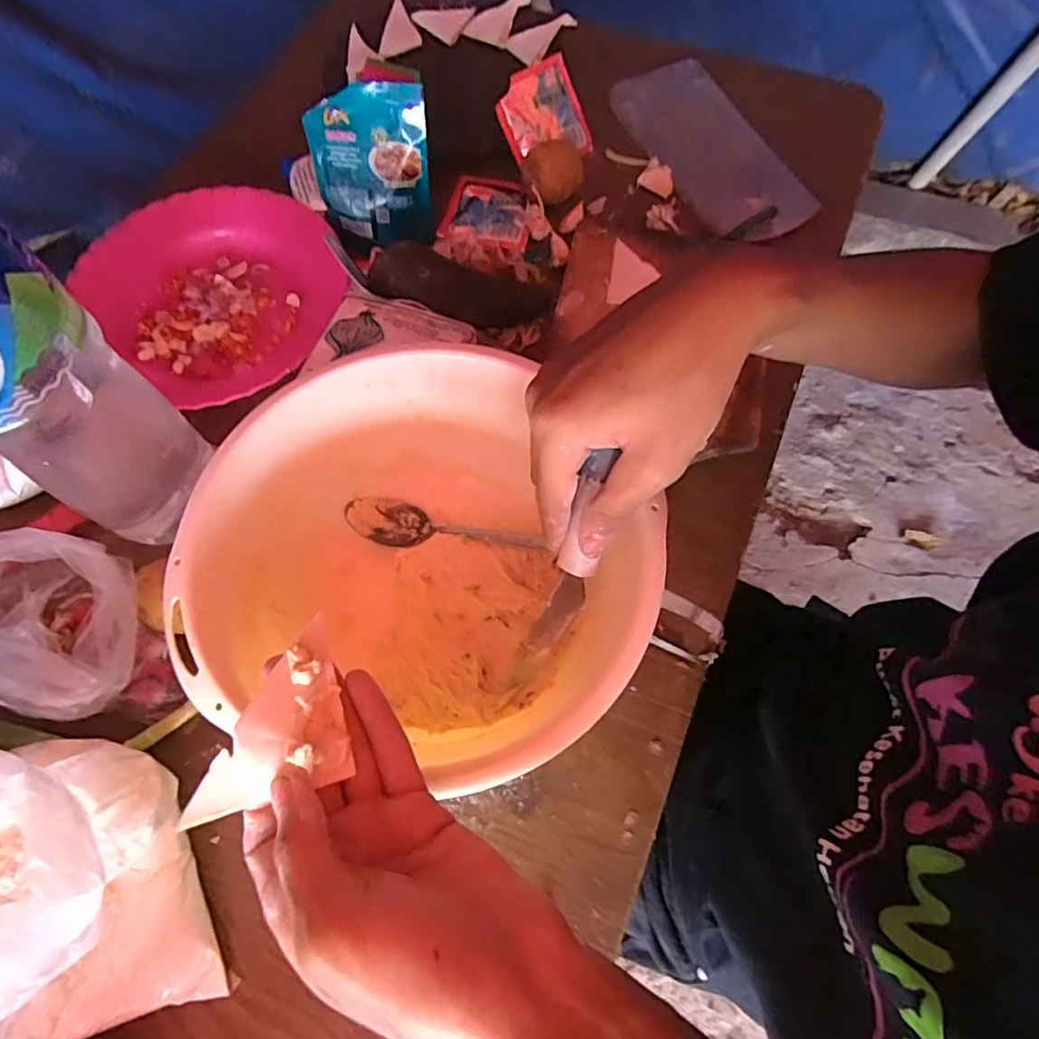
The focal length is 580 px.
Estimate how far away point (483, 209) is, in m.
0.507
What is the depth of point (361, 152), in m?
0.441
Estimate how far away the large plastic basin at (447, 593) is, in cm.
34.5
